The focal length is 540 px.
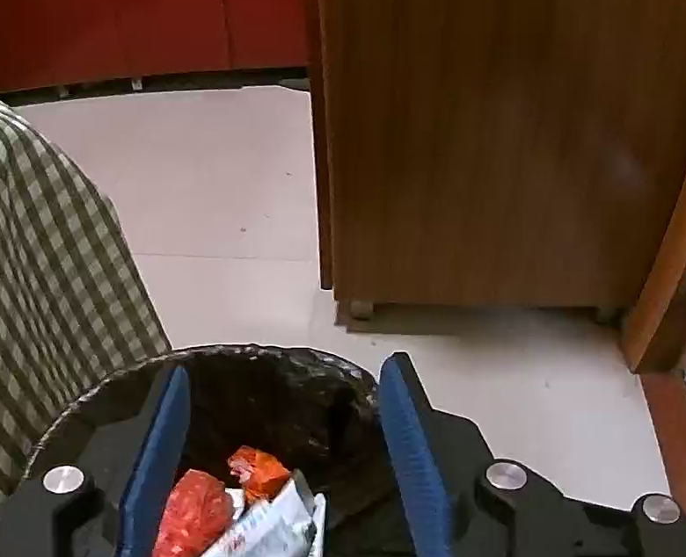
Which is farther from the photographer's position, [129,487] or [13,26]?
[13,26]

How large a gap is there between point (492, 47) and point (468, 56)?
0.03m

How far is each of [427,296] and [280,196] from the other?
528mm

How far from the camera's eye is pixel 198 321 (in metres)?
0.97

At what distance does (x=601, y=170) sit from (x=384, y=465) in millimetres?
583

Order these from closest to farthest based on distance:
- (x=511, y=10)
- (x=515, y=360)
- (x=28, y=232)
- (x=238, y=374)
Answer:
(x=238, y=374) < (x=28, y=232) < (x=511, y=10) < (x=515, y=360)

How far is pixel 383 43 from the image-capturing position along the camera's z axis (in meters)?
0.60

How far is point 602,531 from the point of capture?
0.235ft

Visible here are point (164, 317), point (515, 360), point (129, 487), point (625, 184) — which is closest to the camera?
point (129, 487)

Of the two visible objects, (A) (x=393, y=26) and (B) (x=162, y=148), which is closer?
(A) (x=393, y=26)

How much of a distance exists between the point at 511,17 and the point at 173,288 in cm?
78.9

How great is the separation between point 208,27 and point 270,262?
1.00 meters

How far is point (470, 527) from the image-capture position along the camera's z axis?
2.85 inches

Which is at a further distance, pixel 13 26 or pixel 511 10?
pixel 13 26

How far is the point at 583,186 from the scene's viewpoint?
709mm

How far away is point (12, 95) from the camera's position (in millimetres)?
1819

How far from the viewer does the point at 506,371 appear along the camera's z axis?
86.5cm

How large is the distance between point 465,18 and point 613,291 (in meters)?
0.53

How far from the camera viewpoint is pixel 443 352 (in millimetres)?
898

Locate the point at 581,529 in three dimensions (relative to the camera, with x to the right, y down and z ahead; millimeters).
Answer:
(38, 39, 72)

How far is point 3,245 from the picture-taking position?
31.8 cm

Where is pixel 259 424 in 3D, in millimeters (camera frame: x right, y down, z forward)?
(-51, 93, 330)

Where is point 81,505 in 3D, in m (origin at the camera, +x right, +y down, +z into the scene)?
(-0.038, 0.035, 0.068)
